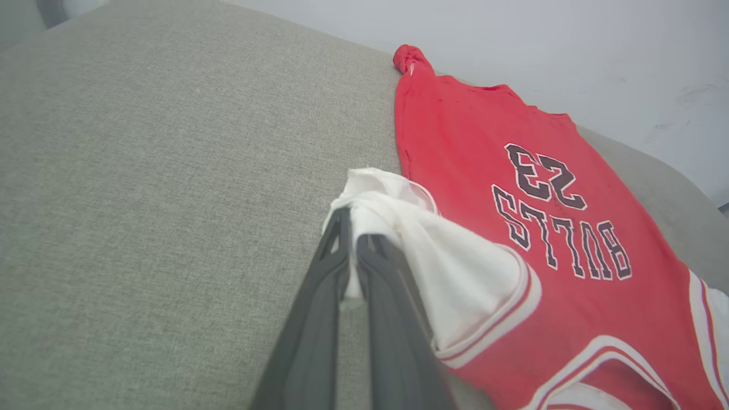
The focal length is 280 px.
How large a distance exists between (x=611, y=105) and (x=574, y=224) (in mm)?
591

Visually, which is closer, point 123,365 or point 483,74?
point 123,365

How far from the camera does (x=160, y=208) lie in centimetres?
17.8

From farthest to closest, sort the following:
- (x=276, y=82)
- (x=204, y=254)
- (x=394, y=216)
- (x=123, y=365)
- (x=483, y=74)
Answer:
(x=483, y=74)
(x=276, y=82)
(x=204, y=254)
(x=123, y=365)
(x=394, y=216)

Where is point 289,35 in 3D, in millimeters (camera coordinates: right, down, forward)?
(-101, -219, 386)

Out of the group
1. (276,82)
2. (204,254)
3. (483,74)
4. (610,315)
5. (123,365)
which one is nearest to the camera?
(123,365)

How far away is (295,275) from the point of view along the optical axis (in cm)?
17.8

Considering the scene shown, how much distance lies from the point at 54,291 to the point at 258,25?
37.0cm

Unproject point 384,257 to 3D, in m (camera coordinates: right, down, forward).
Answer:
(0.006, 0.018, 0.081)

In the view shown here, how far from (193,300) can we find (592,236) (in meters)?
0.35

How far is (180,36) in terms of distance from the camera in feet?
1.01

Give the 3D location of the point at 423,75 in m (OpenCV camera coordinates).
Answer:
(0.081, -0.157, 0.370)

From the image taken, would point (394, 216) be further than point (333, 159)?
No

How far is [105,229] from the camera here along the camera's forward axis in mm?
163

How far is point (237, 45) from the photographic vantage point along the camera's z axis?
32.2 cm

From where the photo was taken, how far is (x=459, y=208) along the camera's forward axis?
245mm

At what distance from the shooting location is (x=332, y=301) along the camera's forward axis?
0.219 ft

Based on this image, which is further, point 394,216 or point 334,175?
point 334,175

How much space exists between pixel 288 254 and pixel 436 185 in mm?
142

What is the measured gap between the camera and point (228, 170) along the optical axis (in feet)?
0.68

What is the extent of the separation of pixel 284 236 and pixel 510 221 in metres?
0.20

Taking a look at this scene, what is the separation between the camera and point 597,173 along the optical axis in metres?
0.36

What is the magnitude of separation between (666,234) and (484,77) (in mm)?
452
